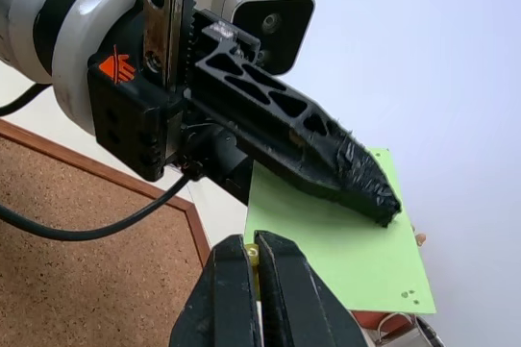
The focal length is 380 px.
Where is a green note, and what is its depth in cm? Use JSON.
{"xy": [368, 262], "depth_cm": 11.5}
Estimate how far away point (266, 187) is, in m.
0.12
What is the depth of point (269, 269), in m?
0.08
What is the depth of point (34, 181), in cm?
25.1
